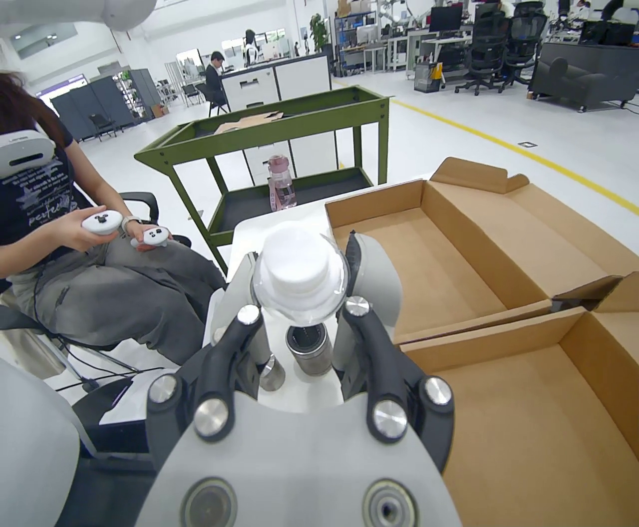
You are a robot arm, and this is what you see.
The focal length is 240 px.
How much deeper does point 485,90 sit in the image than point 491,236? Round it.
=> 10 feet
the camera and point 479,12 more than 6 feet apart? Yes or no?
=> Yes
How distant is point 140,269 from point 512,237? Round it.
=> 3 feet
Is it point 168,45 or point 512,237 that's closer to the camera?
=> Point 512,237
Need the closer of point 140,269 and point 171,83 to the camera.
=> Point 140,269
